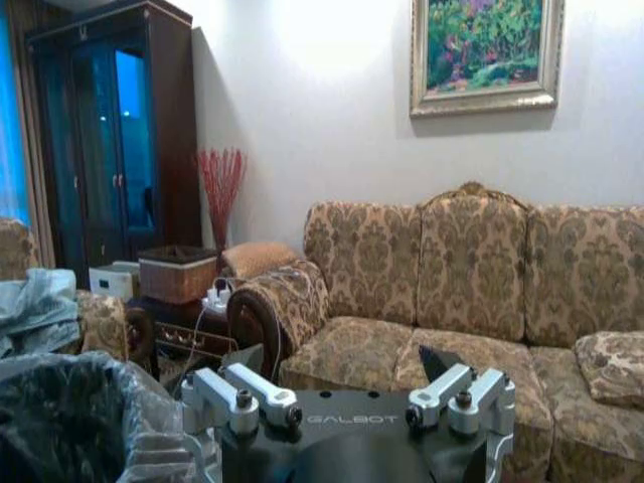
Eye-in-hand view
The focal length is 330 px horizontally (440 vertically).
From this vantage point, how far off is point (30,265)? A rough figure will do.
153 cm.
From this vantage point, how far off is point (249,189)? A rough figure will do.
264 cm.
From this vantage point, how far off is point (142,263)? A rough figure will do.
205 cm.
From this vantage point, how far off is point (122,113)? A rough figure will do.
258 cm.
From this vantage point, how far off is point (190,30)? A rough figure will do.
269 cm.
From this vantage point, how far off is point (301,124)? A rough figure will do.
241 cm.
